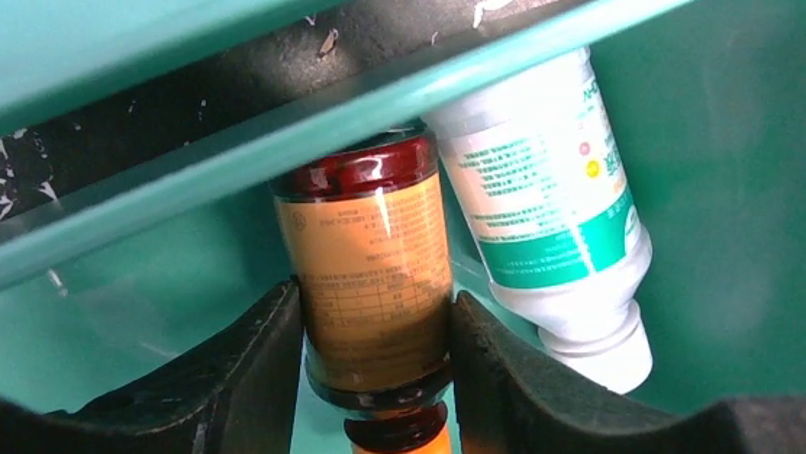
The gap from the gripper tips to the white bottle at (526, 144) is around 5.6 cm.
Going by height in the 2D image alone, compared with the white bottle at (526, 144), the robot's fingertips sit lower.
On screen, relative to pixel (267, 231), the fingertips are lower.
